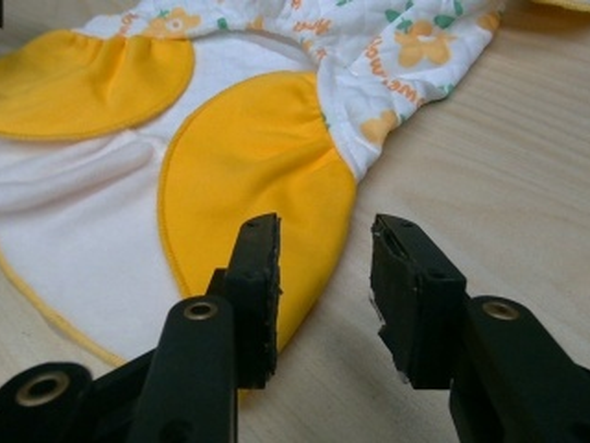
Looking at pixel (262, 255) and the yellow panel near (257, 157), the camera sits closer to pixel (262, 255).
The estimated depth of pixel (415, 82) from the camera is 18.0 centimetres.
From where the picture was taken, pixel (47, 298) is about 14.9 centimetres away.
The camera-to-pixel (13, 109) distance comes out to 19.6 centimetres.
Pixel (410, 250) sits 8.1 centimetres from the camera.
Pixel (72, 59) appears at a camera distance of 21.9 centimetres.
